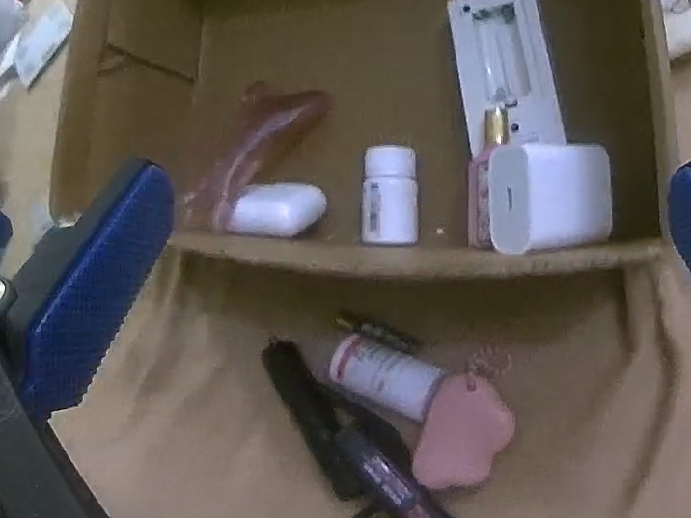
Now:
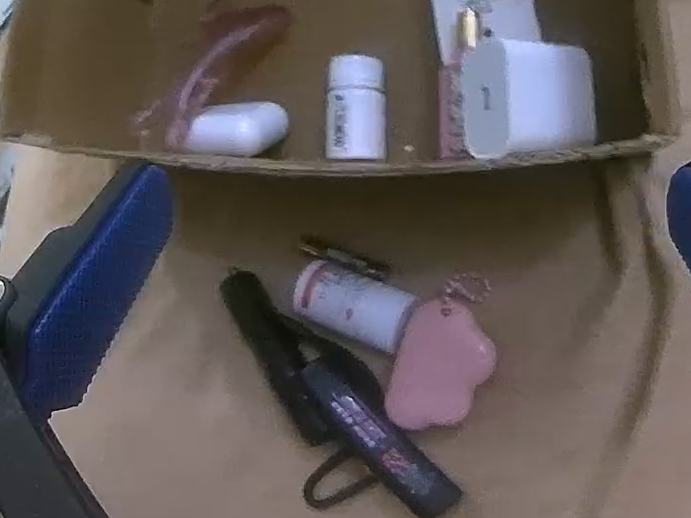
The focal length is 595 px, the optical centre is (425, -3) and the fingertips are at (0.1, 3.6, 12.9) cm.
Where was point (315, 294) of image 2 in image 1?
[350, 365]
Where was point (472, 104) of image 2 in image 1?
[497, 200]
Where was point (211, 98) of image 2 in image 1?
[253, 180]
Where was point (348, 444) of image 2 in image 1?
[377, 500]
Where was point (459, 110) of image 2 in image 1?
[486, 203]
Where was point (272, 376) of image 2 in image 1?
[308, 438]
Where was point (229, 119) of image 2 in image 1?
[270, 201]
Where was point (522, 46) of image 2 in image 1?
[544, 150]
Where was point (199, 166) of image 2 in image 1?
[243, 250]
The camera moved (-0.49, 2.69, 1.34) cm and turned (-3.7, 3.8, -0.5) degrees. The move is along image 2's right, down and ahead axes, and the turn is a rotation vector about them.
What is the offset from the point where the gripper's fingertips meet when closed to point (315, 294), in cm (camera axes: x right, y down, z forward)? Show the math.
Match in image 1: (350, 365)
Lens distortion: too large to triangulate
Depth by eye: about 21.5 cm
Right of the camera: about -4.4 cm
Down from the camera: about 12.0 cm
Offset = (right, down, depth) - fingertips = (-4.4, 12.0, 21.5) - (0.1, 3.6, 12.9) = (-4.5, 8.4, 8.6) cm
If I closed now, would that point be between the fingertips? no
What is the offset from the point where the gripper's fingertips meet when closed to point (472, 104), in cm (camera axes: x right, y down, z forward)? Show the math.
Match in image 1: (497, 200)
Lens distortion: too large to triangulate
Depth by eye: about 20.9 cm
Right of the camera = (x - centre x) * depth / focal length = (472 - 425) * 20.9 / 595 = 1.7 cm
Down from the camera = (y - centre y) * depth / focal length = (104 - (-3)) * 20.9 / 595 = 3.8 cm
Offset = (right, down, depth) - fingertips = (1.7, 3.8, 20.9) - (0.1, 3.6, 12.9) = (1.6, 0.2, 8.0) cm
If I closed now, would that point be between the fingertips? no
